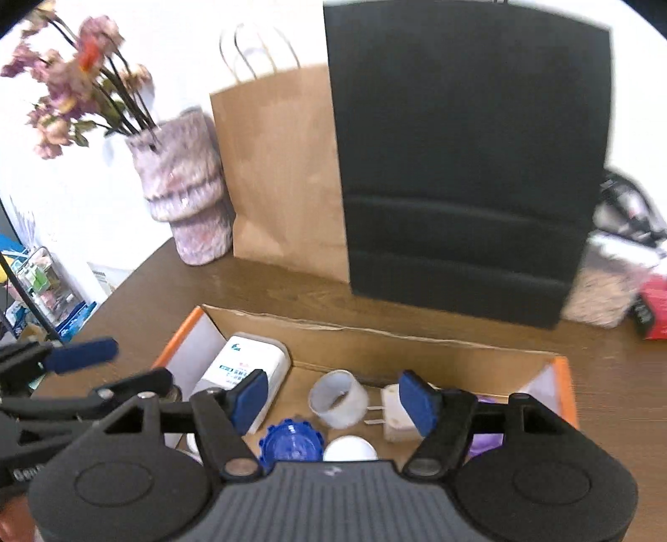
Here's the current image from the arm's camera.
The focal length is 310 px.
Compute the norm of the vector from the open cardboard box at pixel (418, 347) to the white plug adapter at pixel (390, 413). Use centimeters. 5.6 cm
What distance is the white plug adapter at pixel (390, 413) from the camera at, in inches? 8.6 in
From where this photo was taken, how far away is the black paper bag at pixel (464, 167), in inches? 9.7 in
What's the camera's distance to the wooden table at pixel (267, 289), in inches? 16.1 in
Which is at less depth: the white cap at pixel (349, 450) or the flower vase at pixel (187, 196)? The white cap
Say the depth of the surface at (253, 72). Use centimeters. 35.5 cm
